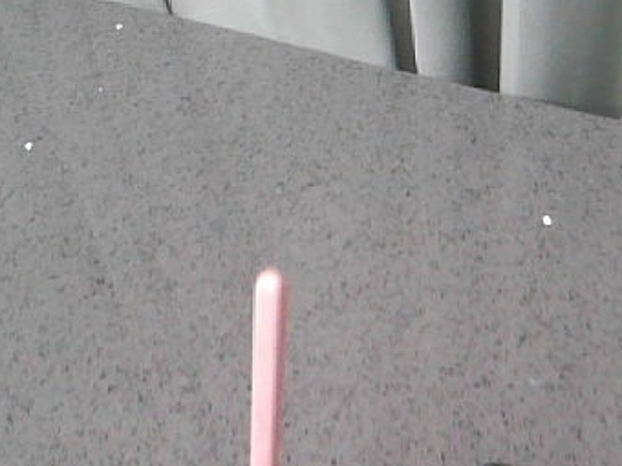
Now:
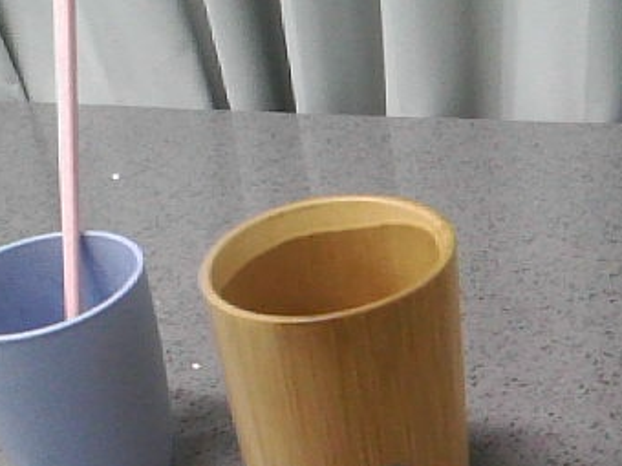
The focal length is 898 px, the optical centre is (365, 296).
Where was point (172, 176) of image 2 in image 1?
[348, 203]
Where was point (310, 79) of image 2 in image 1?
[528, 55]
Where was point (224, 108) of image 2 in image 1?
[409, 71]
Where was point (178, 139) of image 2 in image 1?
[353, 127]
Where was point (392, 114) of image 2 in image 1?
out of view
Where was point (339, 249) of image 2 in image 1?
out of view
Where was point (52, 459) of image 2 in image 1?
out of view
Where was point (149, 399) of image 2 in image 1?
out of view
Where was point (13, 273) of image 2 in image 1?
out of view
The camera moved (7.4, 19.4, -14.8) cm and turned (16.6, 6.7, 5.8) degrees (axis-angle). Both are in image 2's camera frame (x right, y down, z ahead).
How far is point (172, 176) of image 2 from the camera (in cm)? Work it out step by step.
Match in image 1: (348, 203)
Lens distortion: small
With the camera's turn undone = (348, 203) rotated by (-16.6, -6.7, -5.8) degrees = (245, 473)
Disparity in y = 473 - 176 = 297 px
Pixels from centre = 473 - 296 = 177 px
Depth = (focal length × move down - pixels from centre × move ahead) / disparity = (898 × 19.4 - 177 × (-14.8)) / 297 = (17421.2 - (-2619.6)) / 297 = 20040.8 / 297 = 67.5 cm
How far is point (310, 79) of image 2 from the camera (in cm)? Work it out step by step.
Match in image 1: (528, 55)
Lens distortion: small
With the camera's turn undone = (528, 55) rotated by (-16.6, -6.7, -5.8) degrees = (406, 313)
Disparity in y = 313 - 79 = 234 px
Pixels from centre = 313 - 296 = 17 px
Depth = (focal length × move down - pixels from centre × move ahead) / disparity = (898 × 19.4 - 17 × (-14.8)) / 234 = (17421.2 - (-251.6)) / 234 = 17672.8 / 234 = 75.5 cm
